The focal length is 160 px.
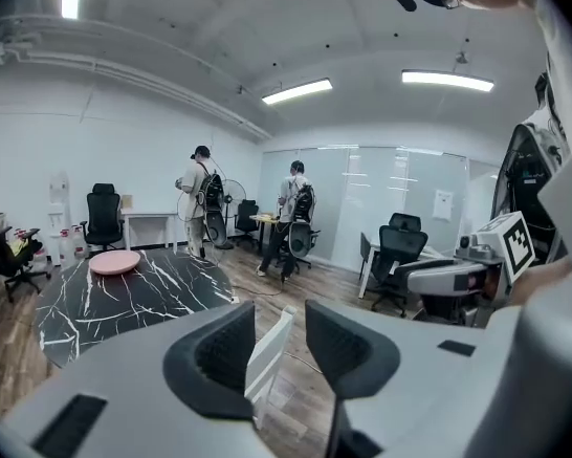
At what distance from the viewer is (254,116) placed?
343.8 centimetres

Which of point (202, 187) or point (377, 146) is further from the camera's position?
point (377, 146)

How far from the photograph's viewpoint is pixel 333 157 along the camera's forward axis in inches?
114.69

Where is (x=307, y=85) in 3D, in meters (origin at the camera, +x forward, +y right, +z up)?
(1.772, 0.326, 2.033)

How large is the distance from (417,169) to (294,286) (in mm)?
2760

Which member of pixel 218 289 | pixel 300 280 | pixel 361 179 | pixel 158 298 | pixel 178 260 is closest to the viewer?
pixel 158 298

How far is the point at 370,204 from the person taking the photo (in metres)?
2.624

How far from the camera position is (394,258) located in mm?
1558

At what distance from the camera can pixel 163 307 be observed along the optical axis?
0.396 meters

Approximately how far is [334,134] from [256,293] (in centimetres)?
319.7

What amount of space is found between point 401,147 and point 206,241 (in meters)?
4.266

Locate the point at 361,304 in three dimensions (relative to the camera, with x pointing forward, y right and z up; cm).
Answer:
(175.4, 93.8, -92.9)

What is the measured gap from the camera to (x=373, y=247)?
5.849 ft

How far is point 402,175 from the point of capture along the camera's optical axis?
230.3 centimetres

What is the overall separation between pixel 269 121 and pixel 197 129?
1.931m

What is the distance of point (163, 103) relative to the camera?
6.149 feet

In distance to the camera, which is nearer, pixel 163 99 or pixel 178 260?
pixel 178 260

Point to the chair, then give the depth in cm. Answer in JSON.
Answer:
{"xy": [270, 352], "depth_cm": 26.6}
